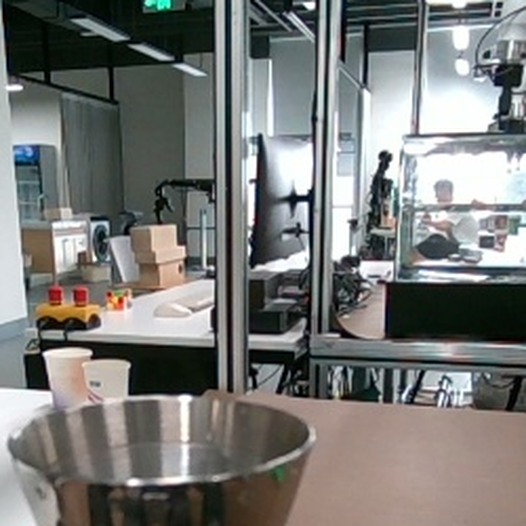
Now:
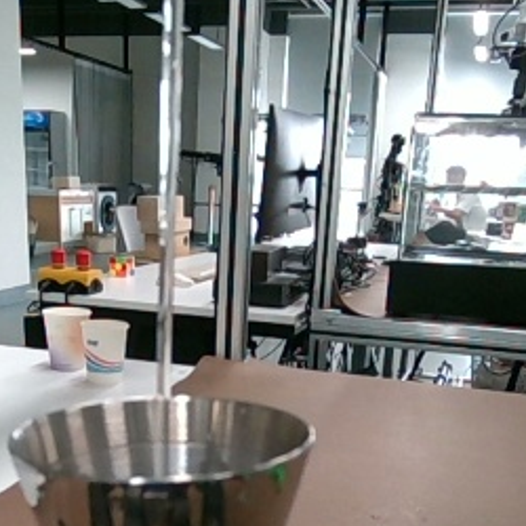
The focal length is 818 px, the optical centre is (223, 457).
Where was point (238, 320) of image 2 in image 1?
[239, 349]
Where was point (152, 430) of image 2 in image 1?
moved
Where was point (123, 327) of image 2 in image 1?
[124, 366]
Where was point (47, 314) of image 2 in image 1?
[48, 356]
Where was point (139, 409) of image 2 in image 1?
moved
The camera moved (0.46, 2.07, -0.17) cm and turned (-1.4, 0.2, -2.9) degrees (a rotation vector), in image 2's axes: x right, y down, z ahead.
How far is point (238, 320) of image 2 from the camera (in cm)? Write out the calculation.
Same point in image 1: (239, 349)
Lens distortion: small
With the camera's turn undone = (239, 349) rotated by (1.4, -0.2, 2.9) degrees = (242, 329)
Disparity in y = 329 − 320 = 9 px, too small to triangulate
Depth by eye ≈ 127.5 cm
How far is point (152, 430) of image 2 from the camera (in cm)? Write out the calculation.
Same point in image 1: it moved, so can't triangulate
Depth by eye ≈ 15.0 cm
